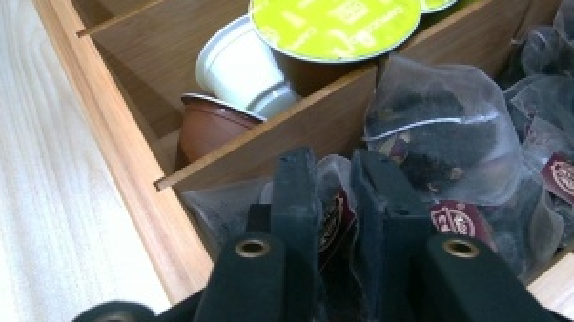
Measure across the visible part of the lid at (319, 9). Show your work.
Physical size ≈ 5.1 cm
Edge pixels: (250, 9), (420, 9)
Size in the image = 420 − 250 = 170 px
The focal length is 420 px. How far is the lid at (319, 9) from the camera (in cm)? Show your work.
Distance from the camera = focal length × physical size ÷ size in the image = 420 × 5.1 ÷ 170 = 12.6 cm
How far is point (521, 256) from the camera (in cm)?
10.4
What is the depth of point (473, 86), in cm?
12.4
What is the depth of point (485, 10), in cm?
13.2
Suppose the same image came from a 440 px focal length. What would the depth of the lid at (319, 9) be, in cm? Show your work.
Distance from the camera = focal length × physical size ÷ size in the image = 440 × 5.1 ÷ 170 = 13.2 cm
